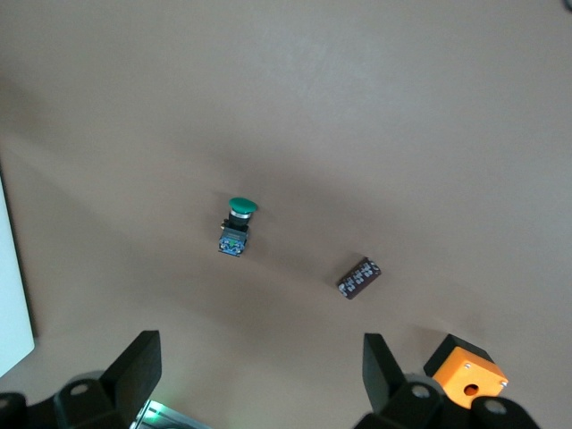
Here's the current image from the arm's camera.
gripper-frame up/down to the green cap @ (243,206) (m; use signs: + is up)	0.037
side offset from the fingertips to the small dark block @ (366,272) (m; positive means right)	0.125
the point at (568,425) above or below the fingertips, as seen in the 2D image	below
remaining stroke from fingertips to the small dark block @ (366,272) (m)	0.320
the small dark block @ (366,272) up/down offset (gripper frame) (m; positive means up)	-0.057
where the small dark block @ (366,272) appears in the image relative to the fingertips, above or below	above
